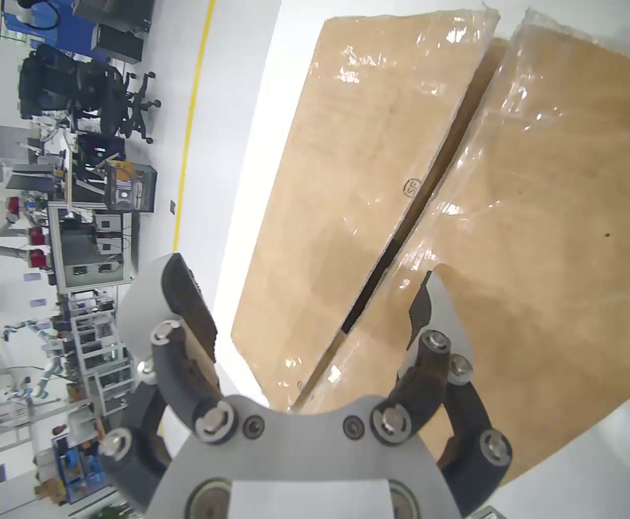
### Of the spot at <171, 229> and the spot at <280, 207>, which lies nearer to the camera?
The spot at <280, 207>

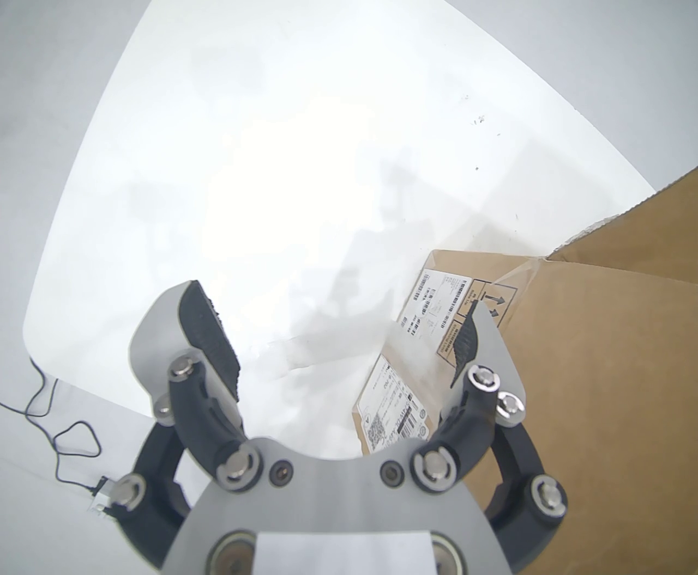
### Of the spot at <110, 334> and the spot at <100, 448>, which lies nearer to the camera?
The spot at <110, 334>

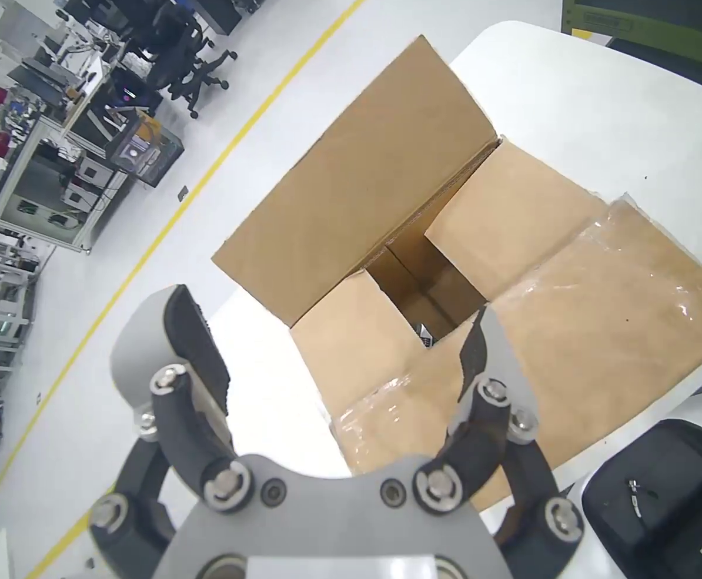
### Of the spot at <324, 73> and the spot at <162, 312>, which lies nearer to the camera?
The spot at <162, 312>

